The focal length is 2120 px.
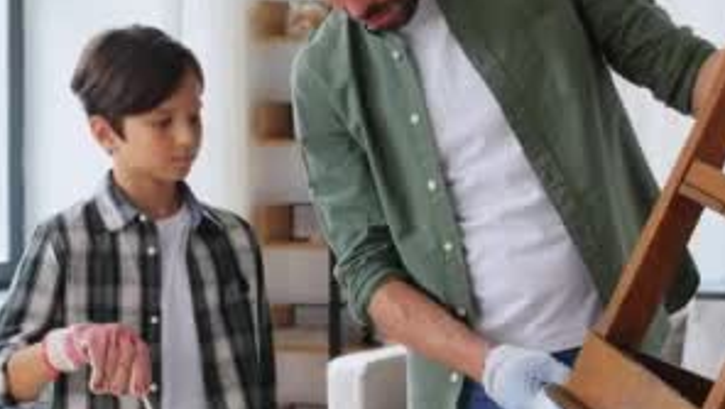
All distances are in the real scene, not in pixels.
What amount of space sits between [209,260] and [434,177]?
1.35 ft

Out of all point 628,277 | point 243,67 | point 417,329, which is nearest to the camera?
point 628,277

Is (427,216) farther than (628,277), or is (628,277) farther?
(427,216)

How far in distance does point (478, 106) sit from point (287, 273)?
4.31 m

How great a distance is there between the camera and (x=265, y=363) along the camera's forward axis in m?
2.96

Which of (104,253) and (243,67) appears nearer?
(104,253)

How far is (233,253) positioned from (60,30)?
3692 mm

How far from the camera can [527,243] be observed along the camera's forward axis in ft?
8.57

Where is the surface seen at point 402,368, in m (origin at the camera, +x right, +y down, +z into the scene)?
(0.11, 0.43, 5.58)

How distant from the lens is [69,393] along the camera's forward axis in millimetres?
2827

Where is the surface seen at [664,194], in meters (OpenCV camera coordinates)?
(0.31, -0.01, 2.18)

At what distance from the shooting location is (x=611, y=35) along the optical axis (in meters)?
2.66

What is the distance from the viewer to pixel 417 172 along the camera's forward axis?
2675 millimetres

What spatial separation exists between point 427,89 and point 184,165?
0.38 meters

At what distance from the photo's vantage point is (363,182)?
9.10 ft

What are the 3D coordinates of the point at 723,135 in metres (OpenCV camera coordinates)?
(0.36, -0.07, 2.14)

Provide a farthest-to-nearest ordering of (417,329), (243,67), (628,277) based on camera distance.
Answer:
(243,67) > (417,329) > (628,277)

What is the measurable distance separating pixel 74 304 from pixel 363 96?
491mm

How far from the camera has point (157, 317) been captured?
286cm

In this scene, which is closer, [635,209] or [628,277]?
[628,277]

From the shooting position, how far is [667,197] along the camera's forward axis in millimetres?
2168

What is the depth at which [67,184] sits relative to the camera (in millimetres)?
6503

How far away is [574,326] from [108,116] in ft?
2.30
